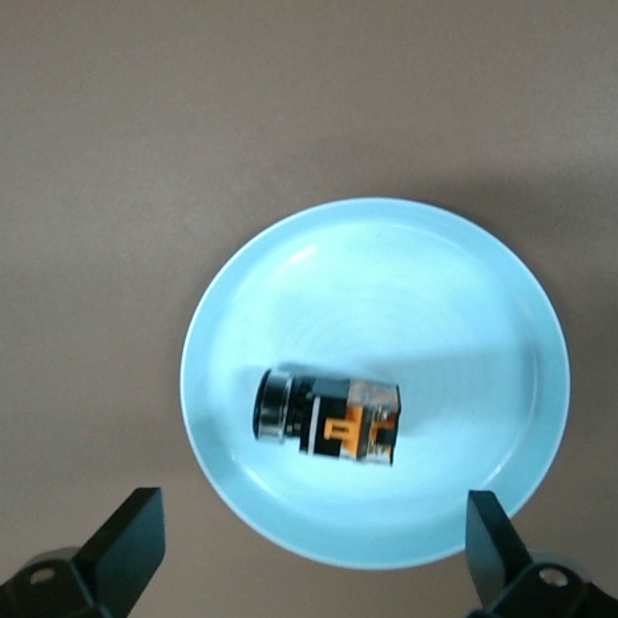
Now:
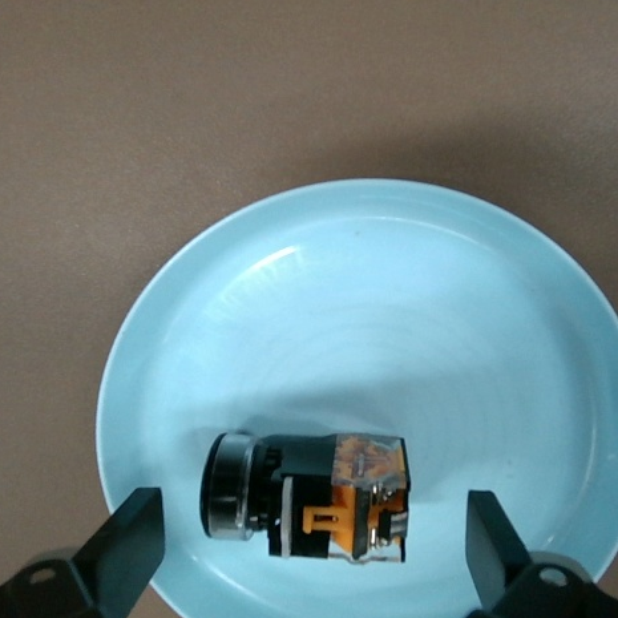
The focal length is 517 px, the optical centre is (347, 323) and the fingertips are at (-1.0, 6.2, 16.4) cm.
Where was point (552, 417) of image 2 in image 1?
[506, 382]
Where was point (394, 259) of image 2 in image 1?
[402, 256]
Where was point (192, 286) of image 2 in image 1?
[257, 263]
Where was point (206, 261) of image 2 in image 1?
[271, 245]
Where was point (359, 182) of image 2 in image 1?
[383, 200]
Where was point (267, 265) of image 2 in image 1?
[311, 252]
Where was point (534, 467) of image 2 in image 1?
[491, 417]
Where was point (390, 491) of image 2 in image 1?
[386, 413]
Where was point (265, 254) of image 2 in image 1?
[310, 244]
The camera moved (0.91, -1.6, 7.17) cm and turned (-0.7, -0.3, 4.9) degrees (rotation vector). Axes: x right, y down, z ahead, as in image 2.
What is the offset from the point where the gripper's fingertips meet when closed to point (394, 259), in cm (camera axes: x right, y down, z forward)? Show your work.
Same point in image 1: (402, 256)
Lens distortion: small, but the parallax is too slight for a reliable depth
Estimated depth ≈ 17.1 cm
Right of the camera = (x - centre x) × depth / focal length = (394 - 347) × 17.1 / 517 = 1.6 cm
Down from the camera = (y - centre y) × depth / focal length = (259 - 323) × 17.1 / 517 = -2.1 cm
Offset = (right, down, depth) - fingertips = (1.6, -2.1, 17.1) - (-1.0, 6.2, 16.4) = (2.6, -8.3, 0.7) cm
Between the fingers? no
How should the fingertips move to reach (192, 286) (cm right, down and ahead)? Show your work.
Same point in image 1: (257, 263)
Lens distortion: small
With the camera's turn undone = (257, 263) rotated by (0.7, 0.3, -4.9) degrees = (255, 264)
Shift in x = 255 - 192 = 63 px
Pixels from centre = 255 - 347 = -92 px
Depth = (focal length × move right - pixels from centre × move ahead) / shift = (517 × 0.91 - (-92) × 7.17) / 63 = (470.47 - (-659.64)) / 63 = 1130.11 / 63 = 17.9 cm
Right of the camera = (x - centre x) × depth / focal length = (192 - 347) × 17.9 / 517 = -5.4 cm
Down from the camera = (y - centre y) × depth / focal length = (286 - 323) × 17.9 / 517 = -1.3 cm
Offset = (right, down, depth) - fingertips = (-5.4, -1.3, 17.9) - (-1.0, 6.2, 16.4) = (-4.4, -7.5, 1.5) cm
Between the fingers? no
